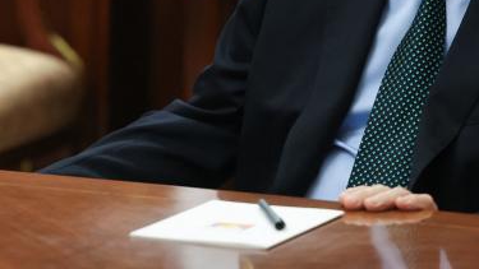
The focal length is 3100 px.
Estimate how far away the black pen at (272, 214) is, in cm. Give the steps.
Edges: (259, 200), (283, 229)
Physical size across the view ≈ 4.5 cm
Size in pixels = √((283 − 259)² + (229 − 200)²) = 38 px
Depth = focal length × physical size / size in pixels = 3100 × 4.5 / 38 = 367.1 cm
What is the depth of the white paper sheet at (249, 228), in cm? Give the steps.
Edges: (130, 234), (342, 212)
Physical size across the view ≈ 25.2 cm
Size in pixels = √((342 − 130)² + (234 − 212)²) = 213 px
Depth = focal length × physical size / size in pixels = 3100 × 25.2 / 213 = 366.8 cm
